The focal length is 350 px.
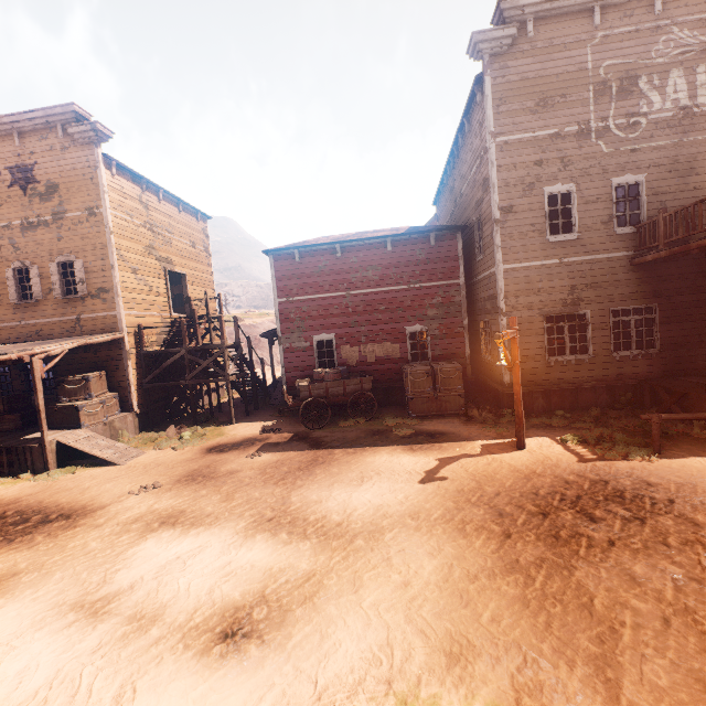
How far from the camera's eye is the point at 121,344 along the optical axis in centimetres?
1412

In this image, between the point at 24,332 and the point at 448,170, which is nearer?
the point at 24,332

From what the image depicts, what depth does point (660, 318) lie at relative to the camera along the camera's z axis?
11.1 m

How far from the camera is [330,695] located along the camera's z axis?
11.1 feet

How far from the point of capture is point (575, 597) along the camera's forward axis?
427 centimetres

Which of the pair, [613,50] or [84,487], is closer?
[84,487]

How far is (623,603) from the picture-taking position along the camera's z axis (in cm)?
411

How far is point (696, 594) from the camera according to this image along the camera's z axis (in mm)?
4156

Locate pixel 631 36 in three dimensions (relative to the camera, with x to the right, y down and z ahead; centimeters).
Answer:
(839, -952, 1063)

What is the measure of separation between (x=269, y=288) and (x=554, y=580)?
238 ft

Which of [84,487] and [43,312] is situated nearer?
[84,487]

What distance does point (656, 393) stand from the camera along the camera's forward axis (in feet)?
35.7

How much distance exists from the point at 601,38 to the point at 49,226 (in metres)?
20.5

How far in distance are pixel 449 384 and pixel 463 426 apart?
1.87 metres

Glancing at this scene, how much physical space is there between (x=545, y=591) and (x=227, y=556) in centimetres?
463

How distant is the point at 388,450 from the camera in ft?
32.4

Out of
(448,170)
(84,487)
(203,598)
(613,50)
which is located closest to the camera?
(203,598)

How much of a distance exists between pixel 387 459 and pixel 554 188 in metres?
9.86

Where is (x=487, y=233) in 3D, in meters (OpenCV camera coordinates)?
(4.70, -4.20, 12.38)

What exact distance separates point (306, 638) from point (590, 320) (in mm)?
11803

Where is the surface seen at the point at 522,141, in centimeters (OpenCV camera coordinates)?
(536, -669, 1118)

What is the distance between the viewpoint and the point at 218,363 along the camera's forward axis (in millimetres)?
16844

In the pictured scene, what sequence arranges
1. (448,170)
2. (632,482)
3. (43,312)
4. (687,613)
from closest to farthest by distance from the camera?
1. (687,613)
2. (632,482)
3. (43,312)
4. (448,170)
